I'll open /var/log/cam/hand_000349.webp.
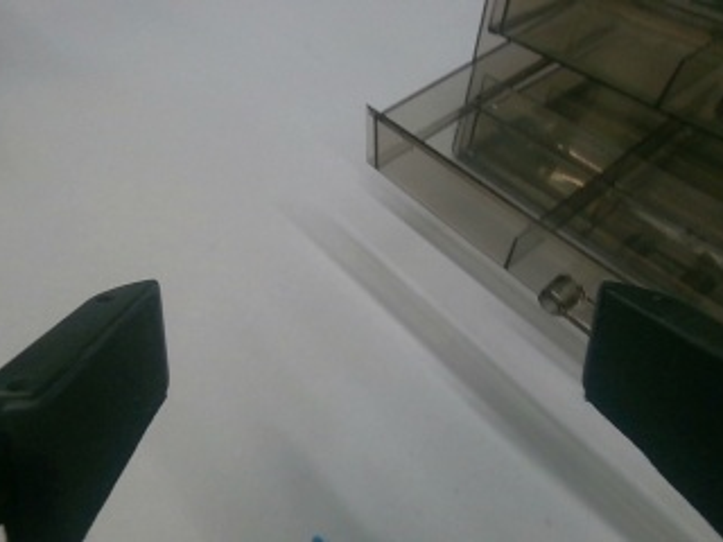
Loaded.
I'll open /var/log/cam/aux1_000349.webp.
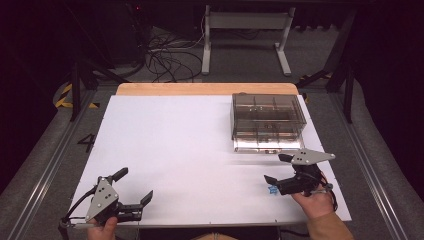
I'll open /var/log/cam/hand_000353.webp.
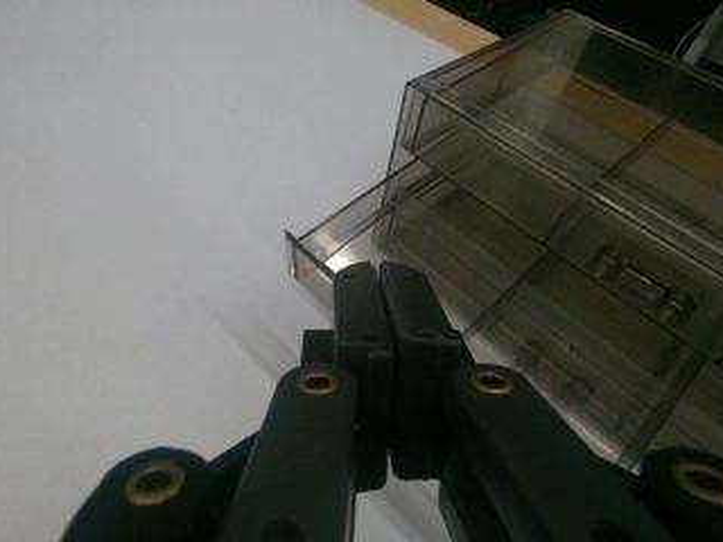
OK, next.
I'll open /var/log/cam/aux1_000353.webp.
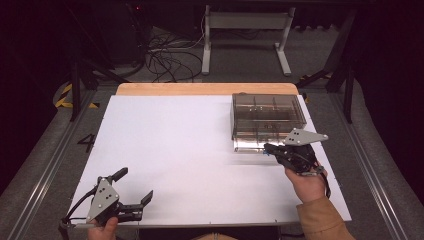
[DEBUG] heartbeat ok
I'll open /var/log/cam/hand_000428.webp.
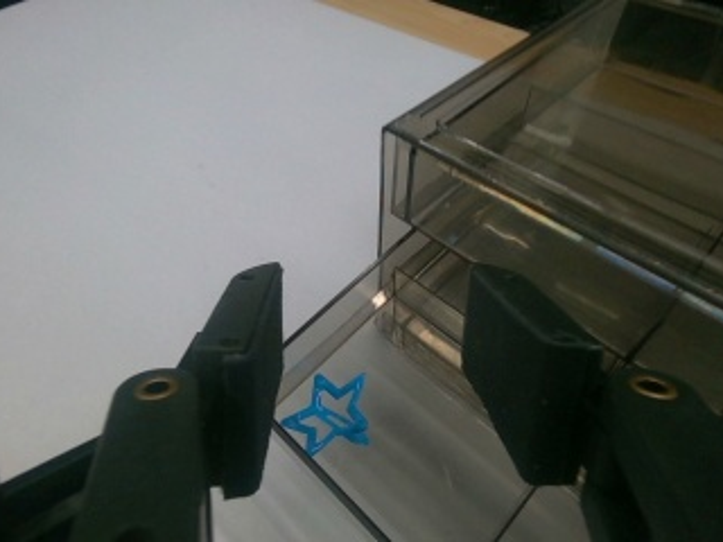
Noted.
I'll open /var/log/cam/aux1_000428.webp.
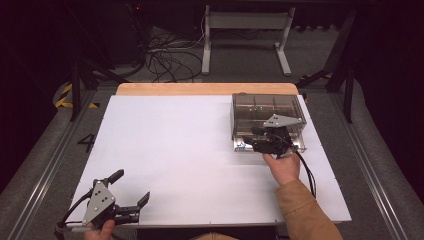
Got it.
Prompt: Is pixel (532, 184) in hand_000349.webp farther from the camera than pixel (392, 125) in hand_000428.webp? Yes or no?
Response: Yes.

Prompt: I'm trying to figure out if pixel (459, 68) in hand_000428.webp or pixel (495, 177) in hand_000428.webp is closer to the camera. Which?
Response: Pixel (495, 177) in hand_000428.webp.

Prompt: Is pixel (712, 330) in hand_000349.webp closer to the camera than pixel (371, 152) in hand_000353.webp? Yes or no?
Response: Yes.

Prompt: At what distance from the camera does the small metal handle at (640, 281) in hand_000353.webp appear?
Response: About 176 mm.

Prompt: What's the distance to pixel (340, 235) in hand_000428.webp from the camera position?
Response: About 251 mm.

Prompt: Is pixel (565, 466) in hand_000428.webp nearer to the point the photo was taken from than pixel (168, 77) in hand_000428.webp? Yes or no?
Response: Yes.

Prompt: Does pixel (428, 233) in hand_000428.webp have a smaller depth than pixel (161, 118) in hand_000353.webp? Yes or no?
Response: Yes.

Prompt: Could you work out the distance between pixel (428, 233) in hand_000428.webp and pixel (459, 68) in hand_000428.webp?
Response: About 239 mm.

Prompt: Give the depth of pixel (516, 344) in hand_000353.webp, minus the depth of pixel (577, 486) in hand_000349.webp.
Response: 61 mm.

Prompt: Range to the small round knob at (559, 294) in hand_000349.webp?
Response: About 157 mm.

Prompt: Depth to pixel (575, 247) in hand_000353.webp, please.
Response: About 190 mm.

